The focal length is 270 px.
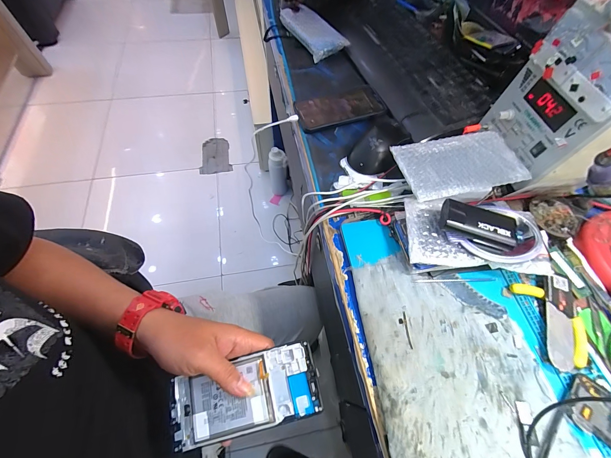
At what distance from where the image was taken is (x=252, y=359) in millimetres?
294

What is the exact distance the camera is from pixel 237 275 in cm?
119.7

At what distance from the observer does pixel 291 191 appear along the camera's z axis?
1.38 m

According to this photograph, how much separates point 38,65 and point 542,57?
8.521 feet

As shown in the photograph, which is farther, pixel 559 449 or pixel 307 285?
pixel 307 285

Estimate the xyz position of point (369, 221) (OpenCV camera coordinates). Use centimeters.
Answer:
(9.3, -1.0, 39.7)

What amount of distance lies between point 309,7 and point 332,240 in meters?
0.60

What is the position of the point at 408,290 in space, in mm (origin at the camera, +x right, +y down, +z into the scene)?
(132, 78, 349)

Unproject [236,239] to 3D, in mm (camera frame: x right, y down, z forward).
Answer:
(-320, 50, 1275)

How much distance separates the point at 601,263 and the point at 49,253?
0.71 m

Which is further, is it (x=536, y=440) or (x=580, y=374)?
(x=580, y=374)

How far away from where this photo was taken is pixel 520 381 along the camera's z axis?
304mm

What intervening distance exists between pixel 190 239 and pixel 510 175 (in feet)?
4.69

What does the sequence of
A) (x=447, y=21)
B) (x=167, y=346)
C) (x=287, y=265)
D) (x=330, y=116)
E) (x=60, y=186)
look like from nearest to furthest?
1. (x=167, y=346)
2. (x=330, y=116)
3. (x=447, y=21)
4. (x=287, y=265)
5. (x=60, y=186)

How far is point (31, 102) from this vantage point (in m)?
1.76

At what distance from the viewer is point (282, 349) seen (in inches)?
11.67

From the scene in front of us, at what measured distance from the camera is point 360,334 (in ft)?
1.08

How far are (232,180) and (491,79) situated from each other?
1250 mm

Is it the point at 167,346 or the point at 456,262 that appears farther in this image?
the point at 456,262

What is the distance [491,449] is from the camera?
275mm

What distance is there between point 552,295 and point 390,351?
22.0 centimetres

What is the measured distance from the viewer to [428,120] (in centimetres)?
48.0

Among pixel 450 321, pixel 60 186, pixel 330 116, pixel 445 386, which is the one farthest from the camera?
pixel 60 186
